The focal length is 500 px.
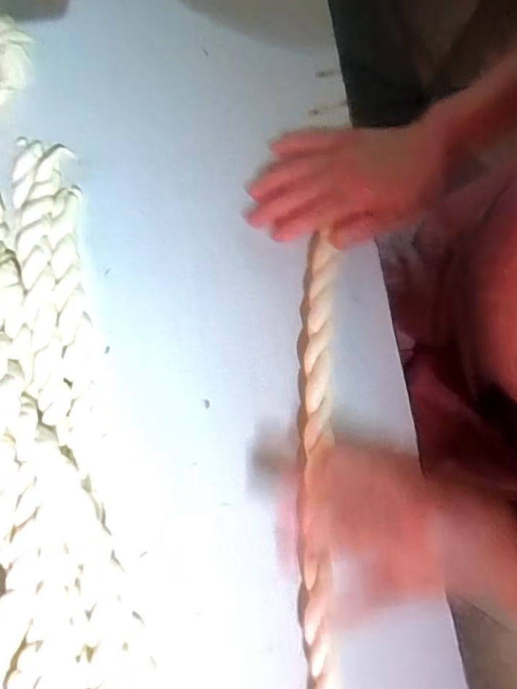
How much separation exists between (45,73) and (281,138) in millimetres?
218

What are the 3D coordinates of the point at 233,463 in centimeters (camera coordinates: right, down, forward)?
(-1.3, 8.7, 40.0)

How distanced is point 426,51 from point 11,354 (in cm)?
110.0

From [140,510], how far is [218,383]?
0.104m

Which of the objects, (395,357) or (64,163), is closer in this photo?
(395,357)

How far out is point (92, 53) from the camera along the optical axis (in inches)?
17.61

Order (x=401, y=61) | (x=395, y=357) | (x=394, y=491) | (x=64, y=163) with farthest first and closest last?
(x=401, y=61), (x=64, y=163), (x=395, y=357), (x=394, y=491)

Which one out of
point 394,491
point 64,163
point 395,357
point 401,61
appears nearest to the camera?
point 394,491

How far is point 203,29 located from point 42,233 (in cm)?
21.7

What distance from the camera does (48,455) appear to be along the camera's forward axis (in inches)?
15.39

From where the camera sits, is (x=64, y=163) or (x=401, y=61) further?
(x=401, y=61)

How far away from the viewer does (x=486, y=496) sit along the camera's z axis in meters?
0.317

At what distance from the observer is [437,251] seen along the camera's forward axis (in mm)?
471

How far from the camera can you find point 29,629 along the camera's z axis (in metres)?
0.380

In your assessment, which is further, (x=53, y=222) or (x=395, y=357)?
(x=53, y=222)

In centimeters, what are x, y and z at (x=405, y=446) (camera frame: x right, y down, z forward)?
(10.8, 7.1, 35.3)

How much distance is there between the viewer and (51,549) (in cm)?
39.1

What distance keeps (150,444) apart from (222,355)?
8.3cm

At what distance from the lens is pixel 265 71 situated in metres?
0.421

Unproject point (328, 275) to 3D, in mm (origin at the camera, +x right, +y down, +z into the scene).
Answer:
(57, -54, 379)

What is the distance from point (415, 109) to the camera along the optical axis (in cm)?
108.3

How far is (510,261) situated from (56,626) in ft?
1.345

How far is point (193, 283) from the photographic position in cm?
42.0
